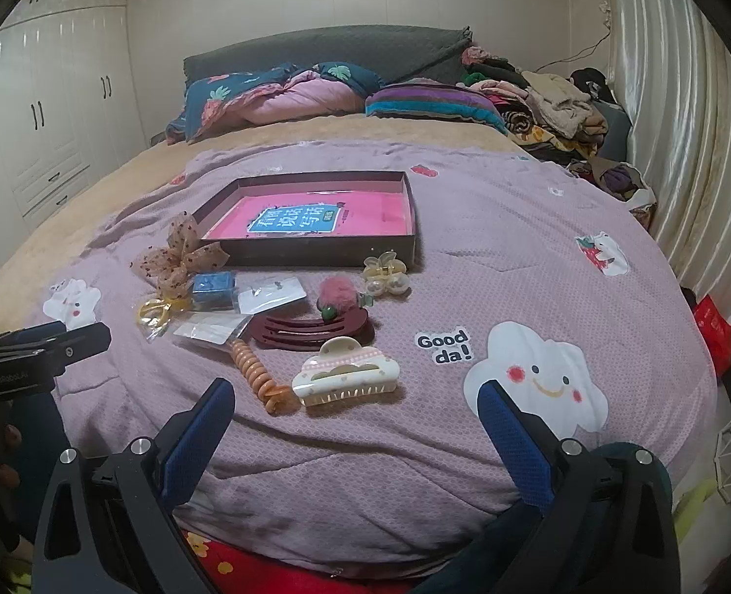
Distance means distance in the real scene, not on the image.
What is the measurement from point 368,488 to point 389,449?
0.03m

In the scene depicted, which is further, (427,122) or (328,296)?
(427,122)

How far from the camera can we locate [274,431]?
19.8 cm

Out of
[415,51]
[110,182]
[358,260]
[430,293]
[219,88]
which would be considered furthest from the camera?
[415,51]

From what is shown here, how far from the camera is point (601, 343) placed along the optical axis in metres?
0.24

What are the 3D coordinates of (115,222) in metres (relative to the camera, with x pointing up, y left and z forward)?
(0.151, 0.498, 0.434)

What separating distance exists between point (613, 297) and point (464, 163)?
444mm

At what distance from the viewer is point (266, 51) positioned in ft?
5.12

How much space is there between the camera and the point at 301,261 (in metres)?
0.32

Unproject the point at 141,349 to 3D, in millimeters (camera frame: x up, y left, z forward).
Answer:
(-52, 225, 238)

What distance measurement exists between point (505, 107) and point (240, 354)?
70.42 inches

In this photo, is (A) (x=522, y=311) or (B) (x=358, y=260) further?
(B) (x=358, y=260)

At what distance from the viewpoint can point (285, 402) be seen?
0.692 feet

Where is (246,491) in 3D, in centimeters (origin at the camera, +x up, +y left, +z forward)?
(-15.0, 9.0, 18.2)

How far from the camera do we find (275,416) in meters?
0.20

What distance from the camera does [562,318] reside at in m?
0.26

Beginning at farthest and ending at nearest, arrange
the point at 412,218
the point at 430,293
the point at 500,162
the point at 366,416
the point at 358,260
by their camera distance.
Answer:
the point at 500,162, the point at 412,218, the point at 358,260, the point at 430,293, the point at 366,416

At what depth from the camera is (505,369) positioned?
0.23m

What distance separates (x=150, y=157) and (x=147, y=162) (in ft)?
0.49

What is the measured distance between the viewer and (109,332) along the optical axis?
14.0 centimetres

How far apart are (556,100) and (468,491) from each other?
1.94 metres

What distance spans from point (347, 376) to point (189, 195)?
0.52m
